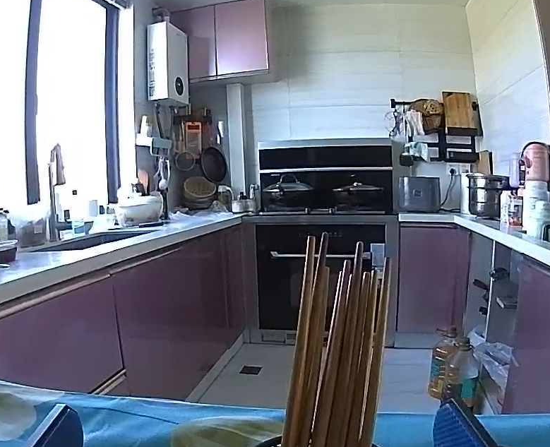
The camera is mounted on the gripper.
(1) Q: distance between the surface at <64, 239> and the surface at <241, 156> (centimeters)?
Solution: ~164.3cm
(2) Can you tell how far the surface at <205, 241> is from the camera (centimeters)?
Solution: ~205.9cm
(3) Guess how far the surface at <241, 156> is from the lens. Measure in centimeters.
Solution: ~306.6cm
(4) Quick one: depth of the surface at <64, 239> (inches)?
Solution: ~64.6in
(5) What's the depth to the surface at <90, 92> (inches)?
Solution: ~89.3in
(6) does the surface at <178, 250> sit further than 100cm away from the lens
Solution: yes
